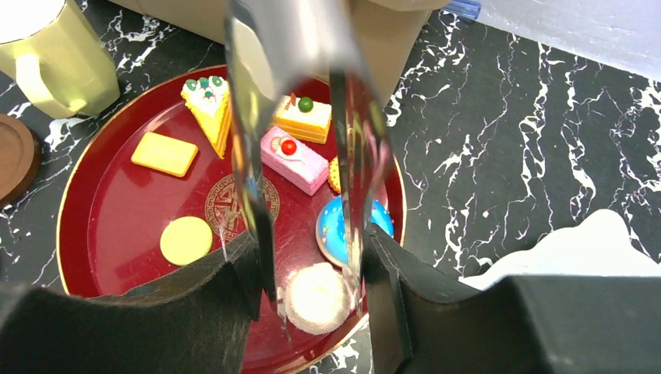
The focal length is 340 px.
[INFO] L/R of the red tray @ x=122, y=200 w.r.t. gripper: left
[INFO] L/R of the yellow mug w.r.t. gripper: left
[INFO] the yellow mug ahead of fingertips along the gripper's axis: 0.18 m
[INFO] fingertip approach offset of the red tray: 0.12 m
